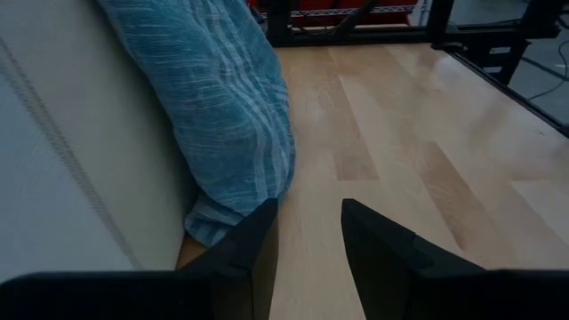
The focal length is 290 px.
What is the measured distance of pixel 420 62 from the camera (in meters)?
0.567

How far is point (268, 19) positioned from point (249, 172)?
525 mm

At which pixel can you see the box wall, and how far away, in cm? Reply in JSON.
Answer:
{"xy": [71, 160], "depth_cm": 12.3}

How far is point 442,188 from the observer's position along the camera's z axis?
0.287 meters

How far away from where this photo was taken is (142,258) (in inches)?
6.77

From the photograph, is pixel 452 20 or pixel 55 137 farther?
pixel 452 20

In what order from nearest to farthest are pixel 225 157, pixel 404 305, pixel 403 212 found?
pixel 404 305
pixel 225 157
pixel 403 212

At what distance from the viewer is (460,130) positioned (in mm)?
371

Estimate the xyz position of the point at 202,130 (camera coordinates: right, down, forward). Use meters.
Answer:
(-0.058, -0.022, 0.196)

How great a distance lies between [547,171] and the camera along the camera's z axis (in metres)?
0.304

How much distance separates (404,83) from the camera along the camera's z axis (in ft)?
1.614

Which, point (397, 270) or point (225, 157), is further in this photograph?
point (225, 157)

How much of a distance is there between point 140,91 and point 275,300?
16.8cm

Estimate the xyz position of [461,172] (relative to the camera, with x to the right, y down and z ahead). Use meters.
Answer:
(0.188, 0.010, 0.307)

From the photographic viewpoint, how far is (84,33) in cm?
13.4

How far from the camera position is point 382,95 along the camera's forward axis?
45.6 cm

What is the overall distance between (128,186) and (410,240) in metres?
0.148
